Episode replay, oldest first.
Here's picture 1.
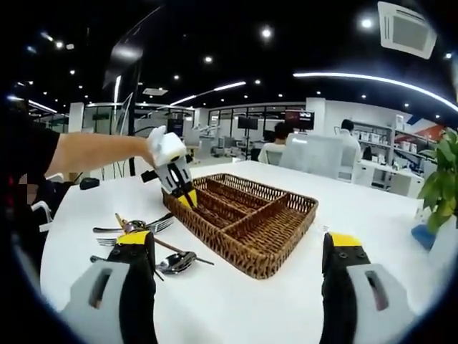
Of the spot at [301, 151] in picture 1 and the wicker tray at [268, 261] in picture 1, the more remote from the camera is the spot at [301, 151] in picture 1.
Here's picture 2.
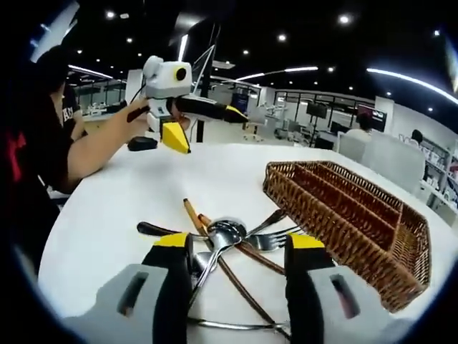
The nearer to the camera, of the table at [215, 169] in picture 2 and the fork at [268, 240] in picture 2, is the fork.
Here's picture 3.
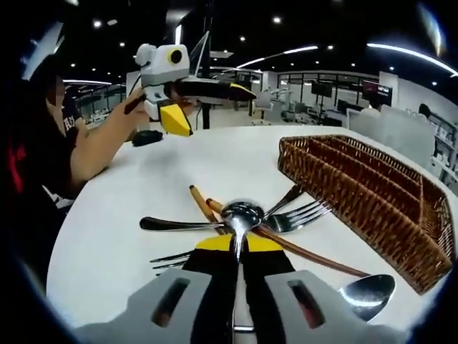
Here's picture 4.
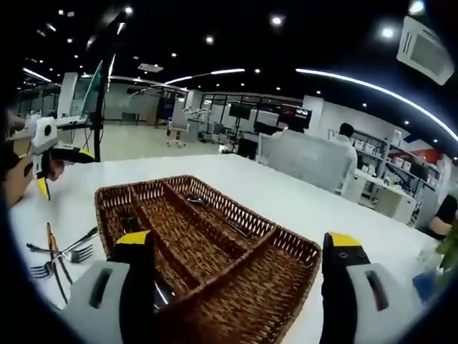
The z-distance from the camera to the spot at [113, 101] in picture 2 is 3.590 metres.
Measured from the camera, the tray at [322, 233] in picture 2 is 0.157 metres away.
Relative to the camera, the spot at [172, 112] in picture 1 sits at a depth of 5.122 metres.
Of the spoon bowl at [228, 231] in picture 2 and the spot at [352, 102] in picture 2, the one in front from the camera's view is the spoon bowl at [228, 231] in picture 2.
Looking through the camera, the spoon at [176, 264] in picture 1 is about 0.175 metres away.
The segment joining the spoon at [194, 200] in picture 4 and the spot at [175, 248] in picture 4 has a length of 0.142 metres.
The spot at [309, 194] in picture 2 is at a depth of 0.182 metres.
